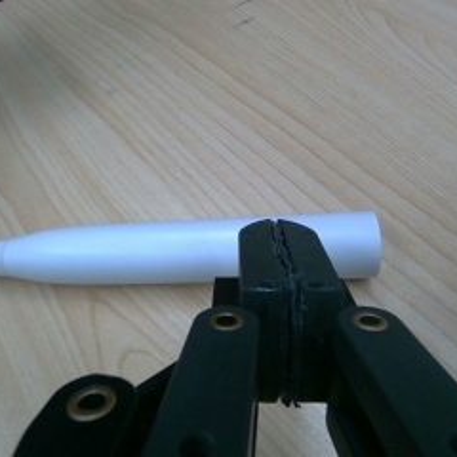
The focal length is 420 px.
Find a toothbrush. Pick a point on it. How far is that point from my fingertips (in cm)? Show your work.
Where the fingertips would meet: at (272, 252), depth ≈ 11.2 cm
Toothbrush: at (155, 252), depth ≈ 15.7 cm
Ahead = object depth − fingertip depth = 15.7 − 11.2 = 4.5 cm
Right of the fingertips ≈ -4.1 cm
Down from the fingertips ≈ 0.3 cm
Straight-line distance = √(ahead² + right² + down²) = √(4.5² + (-4.1)² + 0.3²) = 6.1 cm
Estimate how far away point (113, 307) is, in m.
0.17
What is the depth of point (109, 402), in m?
0.06
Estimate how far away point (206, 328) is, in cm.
6.8
